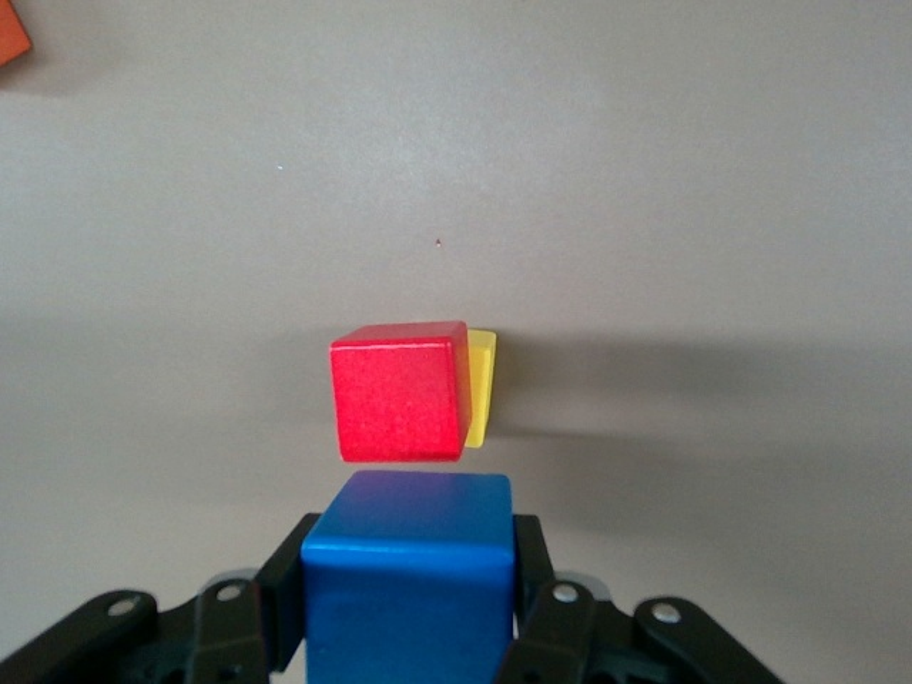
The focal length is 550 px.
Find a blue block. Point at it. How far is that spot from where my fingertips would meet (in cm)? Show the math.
Where the fingertips would meet: pixel (423, 545), depth ≈ 16.4 cm
Blue block: pixel (411, 579), depth ≈ 12.4 cm
Ahead = object depth - fingertip depth = 12.4 - 16.4 = -4.0 cm
Right of the fingertips ≈ 0.0 cm
Down from the fingertips ≈ -0.7 cm
Straight-line distance = √(ahead² + right² + down²) = √((-4.0)² + 0.0² + (-0.7)²) = 4.1 cm
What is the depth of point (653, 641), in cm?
9.9
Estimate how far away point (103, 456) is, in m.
0.347
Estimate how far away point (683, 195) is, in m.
0.278
